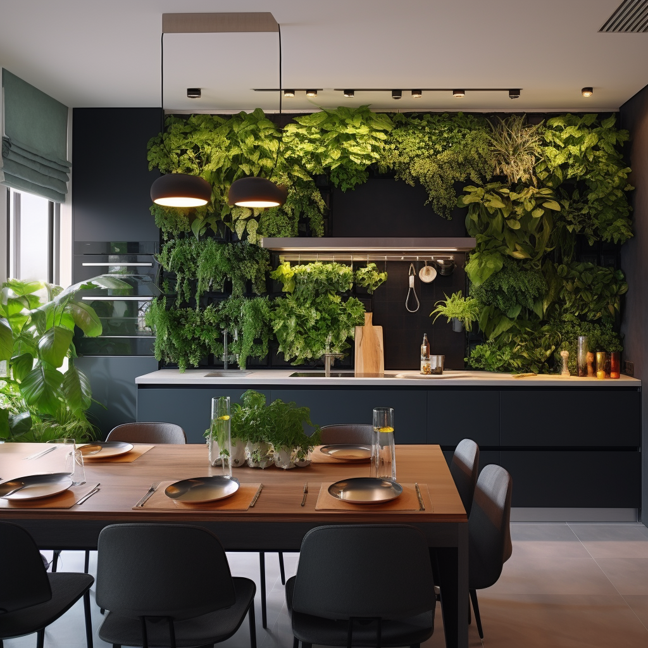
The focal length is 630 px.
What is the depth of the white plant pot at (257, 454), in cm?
269.3
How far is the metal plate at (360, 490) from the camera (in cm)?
231.1
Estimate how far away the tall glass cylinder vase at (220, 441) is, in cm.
253.3
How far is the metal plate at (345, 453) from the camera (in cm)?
295.1
